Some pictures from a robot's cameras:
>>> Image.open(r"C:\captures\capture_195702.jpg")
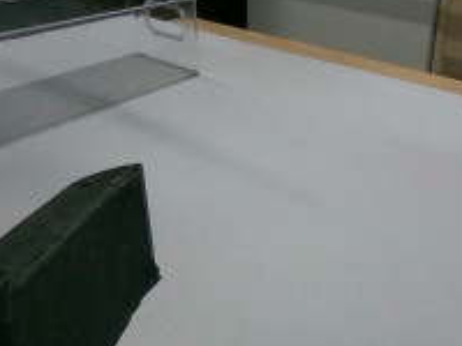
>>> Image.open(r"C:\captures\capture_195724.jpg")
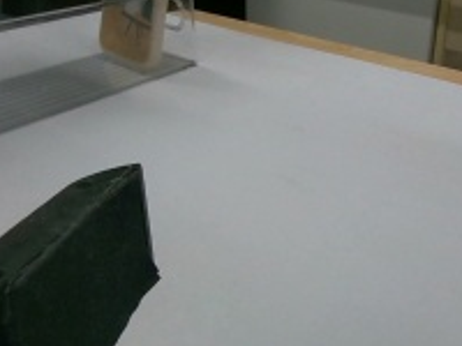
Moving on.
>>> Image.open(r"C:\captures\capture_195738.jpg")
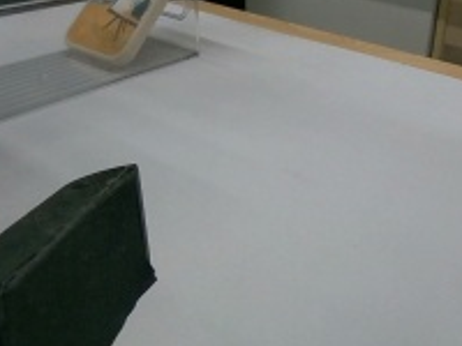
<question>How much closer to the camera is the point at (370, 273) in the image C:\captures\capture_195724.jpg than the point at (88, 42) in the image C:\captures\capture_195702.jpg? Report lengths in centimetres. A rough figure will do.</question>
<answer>18 cm</answer>
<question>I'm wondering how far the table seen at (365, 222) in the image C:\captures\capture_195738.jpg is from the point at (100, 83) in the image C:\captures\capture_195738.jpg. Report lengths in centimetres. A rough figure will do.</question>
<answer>about 26 cm</answer>
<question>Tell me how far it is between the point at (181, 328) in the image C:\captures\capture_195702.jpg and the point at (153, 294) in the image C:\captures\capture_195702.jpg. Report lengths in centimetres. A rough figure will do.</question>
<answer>about 3 cm</answer>
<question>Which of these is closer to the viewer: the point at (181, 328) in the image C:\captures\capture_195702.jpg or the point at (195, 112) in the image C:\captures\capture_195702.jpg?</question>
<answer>the point at (181, 328) in the image C:\captures\capture_195702.jpg</answer>
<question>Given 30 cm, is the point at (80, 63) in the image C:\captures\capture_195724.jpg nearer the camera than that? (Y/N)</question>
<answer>N</answer>
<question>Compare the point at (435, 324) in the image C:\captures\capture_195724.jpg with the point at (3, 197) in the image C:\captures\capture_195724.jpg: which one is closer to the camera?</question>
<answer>the point at (435, 324) in the image C:\captures\capture_195724.jpg</answer>
